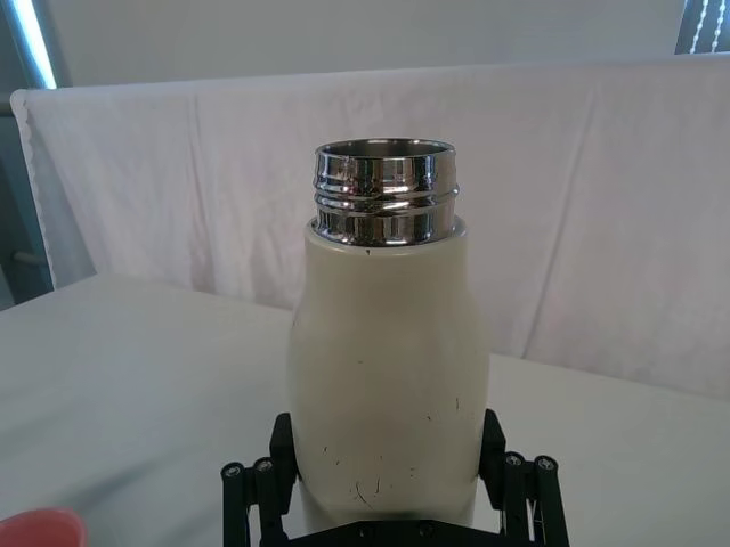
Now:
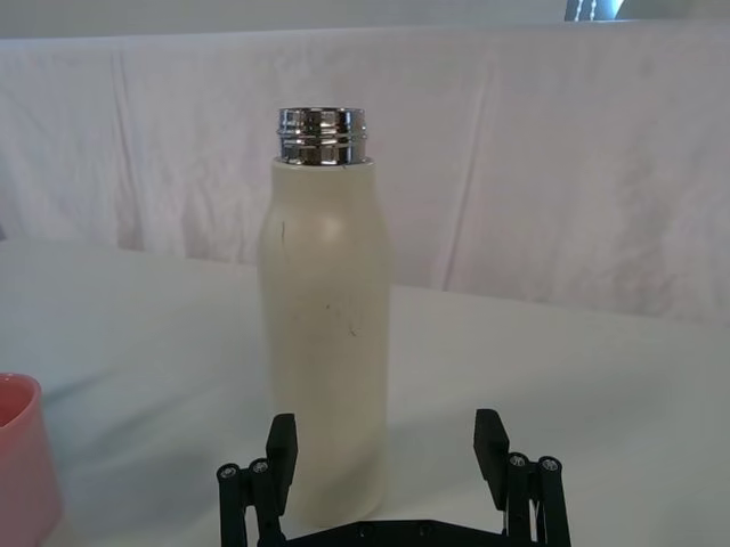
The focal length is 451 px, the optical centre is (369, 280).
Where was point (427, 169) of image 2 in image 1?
[510, 223]
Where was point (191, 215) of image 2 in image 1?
[259, 257]
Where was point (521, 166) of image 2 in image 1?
[623, 224]
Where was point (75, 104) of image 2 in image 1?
[154, 146]
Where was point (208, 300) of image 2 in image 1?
[272, 360]
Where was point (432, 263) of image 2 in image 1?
[513, 323]
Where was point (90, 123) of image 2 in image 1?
[167, 164]
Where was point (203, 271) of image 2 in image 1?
[269, 322]
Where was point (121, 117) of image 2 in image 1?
[195, 160]
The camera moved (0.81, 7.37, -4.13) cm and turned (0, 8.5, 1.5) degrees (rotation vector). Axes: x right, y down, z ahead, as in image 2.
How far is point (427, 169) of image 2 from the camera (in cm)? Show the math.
Same point in image 1: (510, 223)
Lens distortion: small
Without the rotation = (510, 223) rotated by (0, -8.5, -1.5) degrees = (438, 222)
Parallax in y = 222 − 169 = 53 px
Pixels from centre = 222 − 280 = -58 px
Depth = (focal length × move down − pixels from centre × move ahead) ÷ parallax = (451 × 7.37 − (-58) × (-4.13)) ÷ 53 = (3323.87 − 239.54) ÷ 53 = 3084.33 ÷ 53 = 58.2 cm
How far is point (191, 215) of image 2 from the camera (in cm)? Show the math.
Same point in image 1: (259, 257)
Lens distortion: small
Without the rotation = (259, 257) rotated by (0, -8.5, -1.5) degrees = (184, 260)
Parallax in y = 260 − 215 = 45 px
Pixels from centre = 260 − 280 = -20 px
Depth = (focal length × move down − pixels from centre × move ahead) ÷ parallax = (451 × 7.37 − (-20) × (-4.13)) ÷ 45 = (3323.87 − 82.6) ÷ 45 = 3241.27 ÷ 45 = 72.0 cm
